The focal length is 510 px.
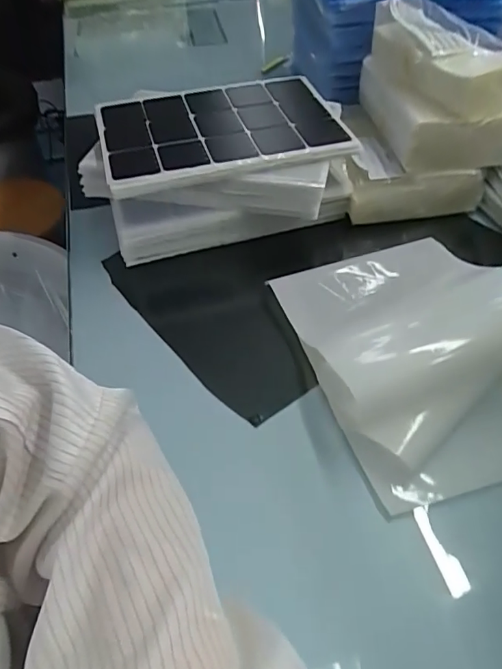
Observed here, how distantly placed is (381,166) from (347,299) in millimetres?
174

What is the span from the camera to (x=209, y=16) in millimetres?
1186

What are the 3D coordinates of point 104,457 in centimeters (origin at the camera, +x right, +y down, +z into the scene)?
(-8.3, 7.0, 29.0)

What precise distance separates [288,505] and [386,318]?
0.20 m

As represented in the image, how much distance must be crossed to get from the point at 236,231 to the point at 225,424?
236 millimetres

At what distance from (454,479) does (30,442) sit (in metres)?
0.36

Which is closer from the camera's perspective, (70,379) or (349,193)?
(70,379)

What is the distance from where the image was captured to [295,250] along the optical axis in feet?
2.04

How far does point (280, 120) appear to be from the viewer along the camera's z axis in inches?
23.53

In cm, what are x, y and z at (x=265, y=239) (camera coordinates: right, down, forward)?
(1.7, -11.3, 60.5)

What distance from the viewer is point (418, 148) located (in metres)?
0.55

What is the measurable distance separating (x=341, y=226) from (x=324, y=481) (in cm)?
30.9

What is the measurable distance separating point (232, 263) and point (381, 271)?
0.18m

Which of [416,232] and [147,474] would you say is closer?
[147,474]

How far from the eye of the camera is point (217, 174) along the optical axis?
53.2 centimetres

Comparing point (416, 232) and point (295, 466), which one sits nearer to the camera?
point (295, 466)

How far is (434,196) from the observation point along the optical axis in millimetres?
599

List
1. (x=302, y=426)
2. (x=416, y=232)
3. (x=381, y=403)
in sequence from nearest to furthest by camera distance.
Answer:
(x=381, y=403) → (x=302, y=426) → (x=416, y=232)

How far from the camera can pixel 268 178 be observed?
53.6 cm

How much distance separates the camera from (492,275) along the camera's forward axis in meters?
0.46

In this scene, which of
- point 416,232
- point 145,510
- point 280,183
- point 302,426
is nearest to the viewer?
point 145,510

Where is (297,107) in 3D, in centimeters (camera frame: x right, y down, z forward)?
(5.9, -29.2, 65.6)

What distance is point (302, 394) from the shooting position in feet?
1.50
